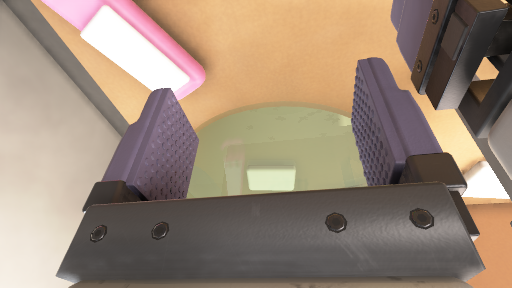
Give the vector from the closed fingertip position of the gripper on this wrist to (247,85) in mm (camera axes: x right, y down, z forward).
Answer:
(-19, -78, 312)

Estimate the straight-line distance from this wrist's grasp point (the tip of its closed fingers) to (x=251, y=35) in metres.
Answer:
0.278

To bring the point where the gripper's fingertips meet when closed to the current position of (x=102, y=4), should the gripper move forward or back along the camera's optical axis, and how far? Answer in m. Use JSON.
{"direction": "forward", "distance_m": 0.182}

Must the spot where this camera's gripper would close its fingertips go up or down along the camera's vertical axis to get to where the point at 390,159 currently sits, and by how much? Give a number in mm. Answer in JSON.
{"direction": "down", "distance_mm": 23}

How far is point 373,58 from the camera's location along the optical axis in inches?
4.16

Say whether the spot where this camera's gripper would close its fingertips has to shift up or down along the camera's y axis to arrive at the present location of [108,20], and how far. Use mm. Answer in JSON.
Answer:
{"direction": "up", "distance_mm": 126}

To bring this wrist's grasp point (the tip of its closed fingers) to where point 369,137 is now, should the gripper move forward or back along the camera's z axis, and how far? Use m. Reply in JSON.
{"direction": "back", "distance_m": 0.028}

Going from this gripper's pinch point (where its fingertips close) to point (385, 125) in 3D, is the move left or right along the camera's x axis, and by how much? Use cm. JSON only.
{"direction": "right", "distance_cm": 3.6}

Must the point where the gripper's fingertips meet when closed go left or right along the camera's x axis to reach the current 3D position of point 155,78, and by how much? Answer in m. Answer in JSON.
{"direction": "left", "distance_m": 0.146}

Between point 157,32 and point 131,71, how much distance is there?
66 mm

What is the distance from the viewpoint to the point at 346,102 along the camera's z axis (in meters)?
0.461

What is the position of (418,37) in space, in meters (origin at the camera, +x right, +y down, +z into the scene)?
(0.065, -0.043, 0.108)

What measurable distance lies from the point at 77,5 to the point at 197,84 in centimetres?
16.6

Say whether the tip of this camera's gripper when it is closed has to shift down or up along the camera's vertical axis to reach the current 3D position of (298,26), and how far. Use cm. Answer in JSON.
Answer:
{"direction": "up", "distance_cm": 13.9}

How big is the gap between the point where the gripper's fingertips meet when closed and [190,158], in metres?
0.046

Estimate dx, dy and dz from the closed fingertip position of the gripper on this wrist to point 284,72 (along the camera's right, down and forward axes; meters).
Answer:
(0.040, -0.093, 0.289)

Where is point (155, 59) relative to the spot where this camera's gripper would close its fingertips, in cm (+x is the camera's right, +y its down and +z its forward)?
(-13.7, -9.3, 22.5)

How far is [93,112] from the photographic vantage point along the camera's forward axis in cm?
147.6

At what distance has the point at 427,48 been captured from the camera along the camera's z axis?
10.0 cm

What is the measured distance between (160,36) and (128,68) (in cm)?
6.3
